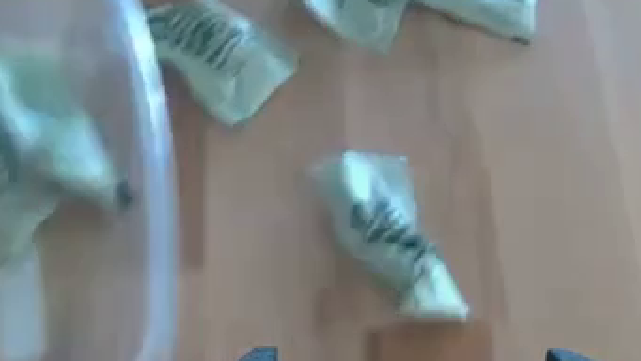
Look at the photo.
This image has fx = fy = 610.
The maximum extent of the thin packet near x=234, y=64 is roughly 4.4 centimeters.
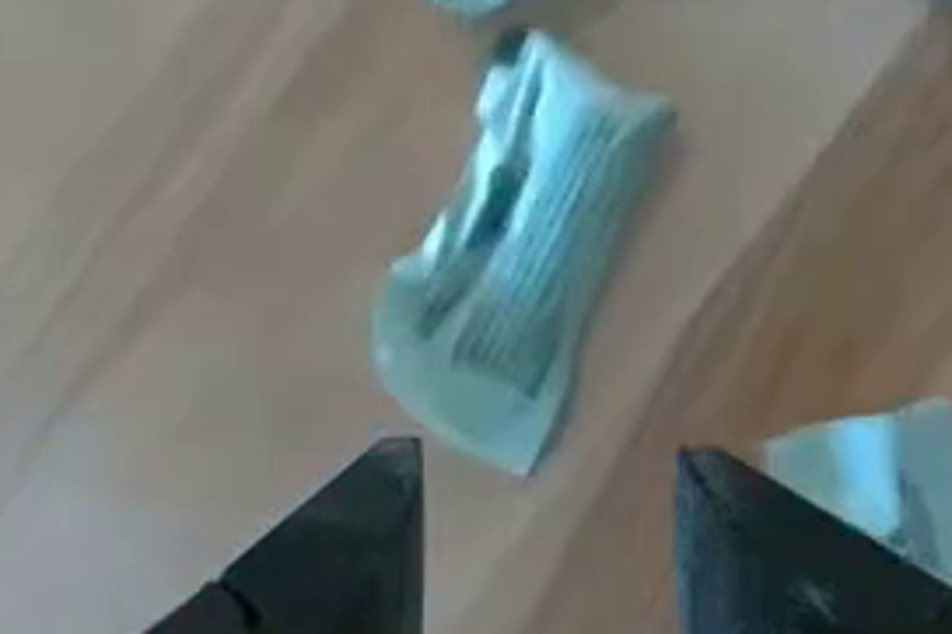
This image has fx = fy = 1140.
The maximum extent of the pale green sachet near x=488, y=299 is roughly 5.8 centimeters.
